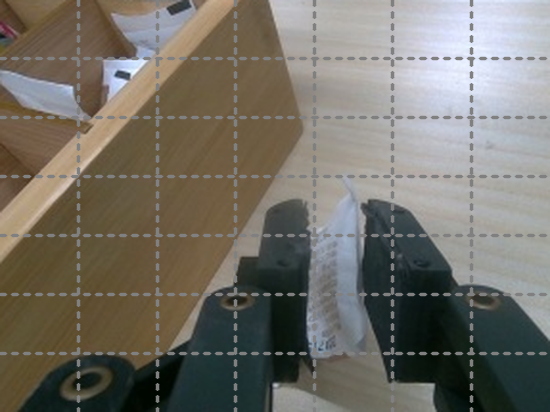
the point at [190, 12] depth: 154 mm
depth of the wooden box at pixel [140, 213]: 124 mm
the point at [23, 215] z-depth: 99 mm
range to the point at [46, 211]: 99 mm
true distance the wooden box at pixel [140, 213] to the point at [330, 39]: 171 mm
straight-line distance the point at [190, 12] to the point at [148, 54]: 39 mm
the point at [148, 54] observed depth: 184 mm
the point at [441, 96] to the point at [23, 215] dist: 175 mm
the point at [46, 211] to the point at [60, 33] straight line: 103 mm
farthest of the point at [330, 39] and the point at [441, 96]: the point at [330, 39]
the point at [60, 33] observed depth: 168 mm
